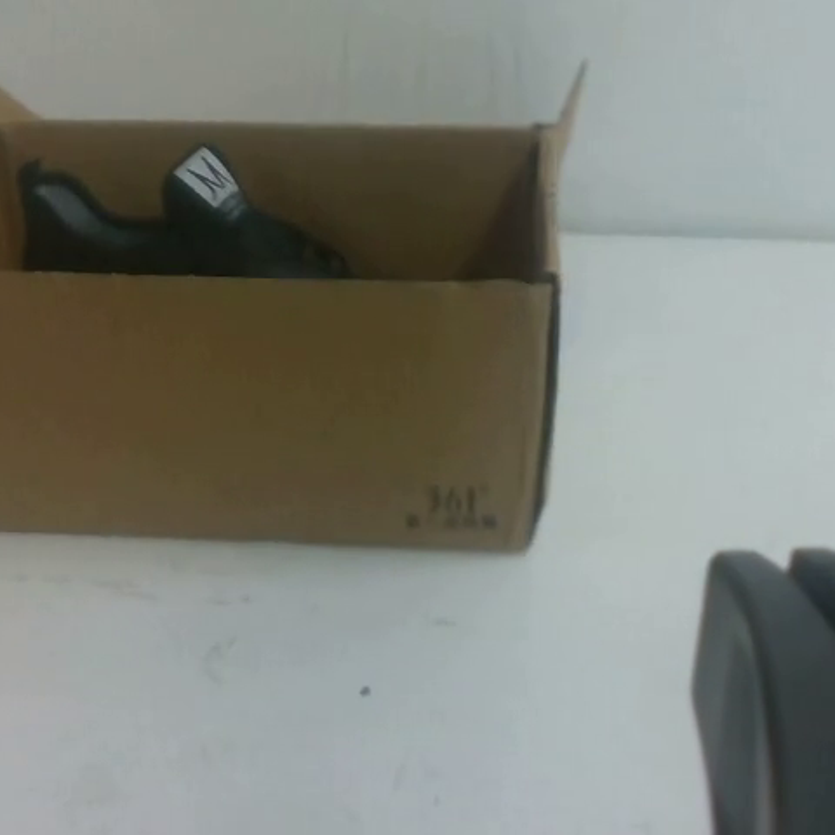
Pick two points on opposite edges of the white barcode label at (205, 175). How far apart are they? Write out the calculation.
Real size ≈ 2.8 cm
Opposite edges: (187, 158), (227, 197)
Size in pixels = sqrt((227 - 187)^2 + (197 - 158)^2) = 56 px
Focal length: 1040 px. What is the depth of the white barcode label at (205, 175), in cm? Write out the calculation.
Depth = focal length * real size / size in pixels = 1040 * 2.8 / 56 = 52.0 cm
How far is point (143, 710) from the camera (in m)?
0.362
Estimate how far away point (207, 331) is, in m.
0.399
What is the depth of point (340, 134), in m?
0.569
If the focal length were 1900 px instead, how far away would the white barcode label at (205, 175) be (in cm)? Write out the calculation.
Depth = focal length * real size / size in pixels = 1900 * 2.8 / 56 = 95.0 cm
